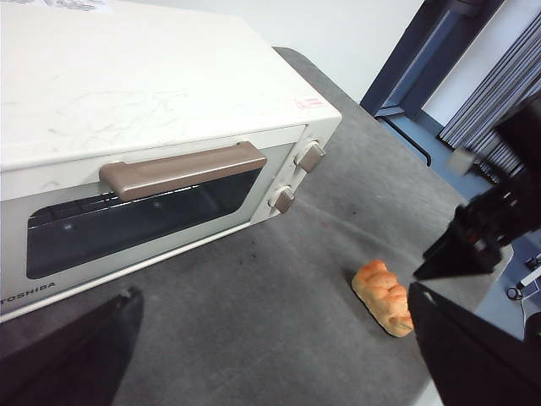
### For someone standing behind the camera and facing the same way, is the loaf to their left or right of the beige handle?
Right.

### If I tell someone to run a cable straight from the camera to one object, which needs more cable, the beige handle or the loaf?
The loaf.

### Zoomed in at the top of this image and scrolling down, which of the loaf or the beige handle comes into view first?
The beige handle.

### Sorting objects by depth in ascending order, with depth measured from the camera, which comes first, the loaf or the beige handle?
The beige handle.

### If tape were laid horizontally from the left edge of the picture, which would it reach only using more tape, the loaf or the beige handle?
The loaf.

